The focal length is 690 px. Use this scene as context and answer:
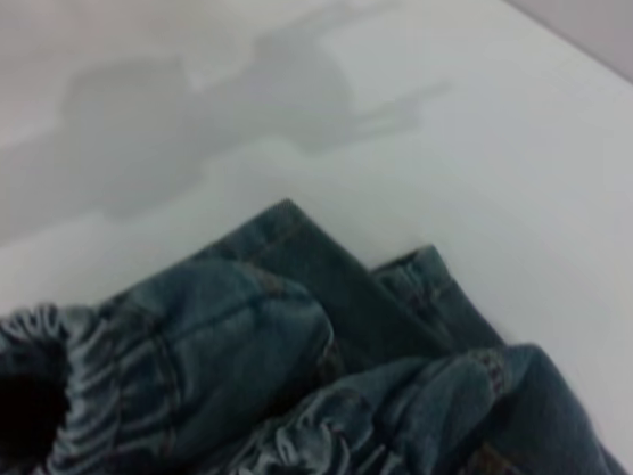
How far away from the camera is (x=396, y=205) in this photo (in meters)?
0.32

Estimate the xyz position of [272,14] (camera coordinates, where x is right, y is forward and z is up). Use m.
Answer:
(-0.025, 0.392, 0.127)

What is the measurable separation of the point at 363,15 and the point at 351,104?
6.5cm

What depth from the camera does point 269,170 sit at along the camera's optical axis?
0.34 m

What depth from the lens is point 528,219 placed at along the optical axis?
1.040ft

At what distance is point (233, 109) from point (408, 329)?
15.1 cm

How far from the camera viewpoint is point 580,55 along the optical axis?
0.37 m

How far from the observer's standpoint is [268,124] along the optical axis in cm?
35.3

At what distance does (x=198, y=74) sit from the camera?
1.221 feet

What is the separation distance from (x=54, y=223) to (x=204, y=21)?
147 mm

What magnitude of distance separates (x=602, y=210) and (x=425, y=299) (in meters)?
0.10

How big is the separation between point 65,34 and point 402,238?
0.22m

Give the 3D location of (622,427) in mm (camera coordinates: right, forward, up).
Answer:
(117, 266, -73)

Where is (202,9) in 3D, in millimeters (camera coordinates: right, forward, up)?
(-65, 397, 130)

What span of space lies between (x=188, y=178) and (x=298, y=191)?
0.05 metres

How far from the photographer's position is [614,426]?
26.6 centimetres

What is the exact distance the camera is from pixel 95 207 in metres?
0.33

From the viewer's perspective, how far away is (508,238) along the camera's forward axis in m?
0.31
